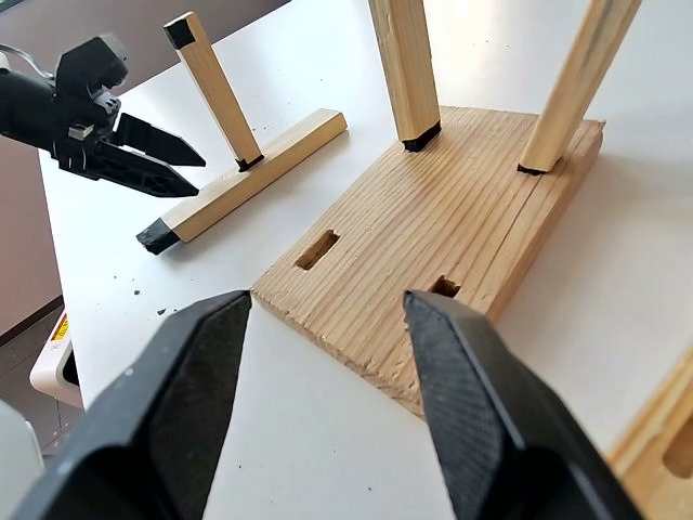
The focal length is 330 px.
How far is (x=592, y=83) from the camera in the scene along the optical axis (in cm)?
16.5

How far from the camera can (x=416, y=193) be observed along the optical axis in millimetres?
224

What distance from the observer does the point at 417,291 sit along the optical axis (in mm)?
101

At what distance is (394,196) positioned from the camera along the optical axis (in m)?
0.229

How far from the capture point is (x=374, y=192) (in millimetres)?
239

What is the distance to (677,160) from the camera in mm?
198

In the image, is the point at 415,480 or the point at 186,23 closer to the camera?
the point at 415,480

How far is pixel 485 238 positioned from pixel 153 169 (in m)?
0.266

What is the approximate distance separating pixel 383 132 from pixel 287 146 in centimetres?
9.3

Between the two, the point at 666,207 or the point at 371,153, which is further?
the point at 371,153

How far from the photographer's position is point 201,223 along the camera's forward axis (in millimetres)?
296

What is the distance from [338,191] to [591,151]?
17.8 cm

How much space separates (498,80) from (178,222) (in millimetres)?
322

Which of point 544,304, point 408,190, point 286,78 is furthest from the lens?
point 286,78

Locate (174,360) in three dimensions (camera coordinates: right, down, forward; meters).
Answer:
(-0.032, 0.016, 0.063)

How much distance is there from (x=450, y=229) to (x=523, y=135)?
0.315 ft

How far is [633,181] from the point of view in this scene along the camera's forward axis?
20.0cm

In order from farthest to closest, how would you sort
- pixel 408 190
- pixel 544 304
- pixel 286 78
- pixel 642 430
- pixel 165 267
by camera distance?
1. pixel 286 78
2. pixel 165 267
3. pixel 408 190
4. pixel 544 304
5. pixel 642 430

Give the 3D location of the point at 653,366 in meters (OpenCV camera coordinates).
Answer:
(0.136, 0.038, 0.141)

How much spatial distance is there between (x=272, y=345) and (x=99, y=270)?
222 mm

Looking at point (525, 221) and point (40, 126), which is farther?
point (40, 126)

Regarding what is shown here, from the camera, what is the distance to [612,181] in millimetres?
204

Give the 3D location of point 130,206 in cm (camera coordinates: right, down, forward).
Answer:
(-23.8, -8.3, 37.4)
